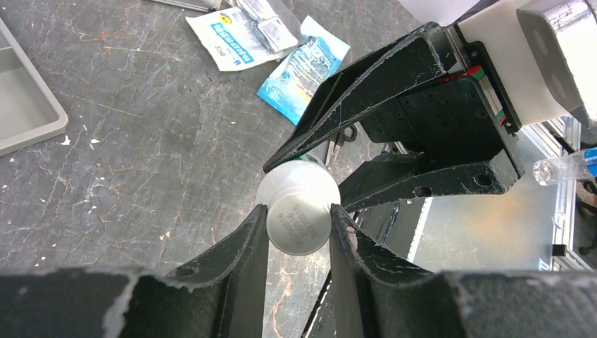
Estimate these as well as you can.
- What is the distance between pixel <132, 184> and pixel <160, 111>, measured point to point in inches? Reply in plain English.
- Measured point to point, pixel <132, 184> and pixel <160, 111> are 3.7 in apart.
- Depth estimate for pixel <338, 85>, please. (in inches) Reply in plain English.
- Measured from the camera, pixel <338, 85> is 7.7 in away.
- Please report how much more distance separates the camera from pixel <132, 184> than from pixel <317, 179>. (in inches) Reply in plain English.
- Depth-wise, pixel <132, 184> exceeds pixel <317, 179> by 7.2 in.
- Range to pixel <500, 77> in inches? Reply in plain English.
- The camera sees pixel <500, 77> at a depth of 5.7 in.
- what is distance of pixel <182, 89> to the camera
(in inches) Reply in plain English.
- From the lens, pixel <182, 89> is about 15.3 in away.
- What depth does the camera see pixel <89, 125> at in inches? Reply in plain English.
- Relative to the camera, pixel <89, 125> sits at a depth of 13.0 in.
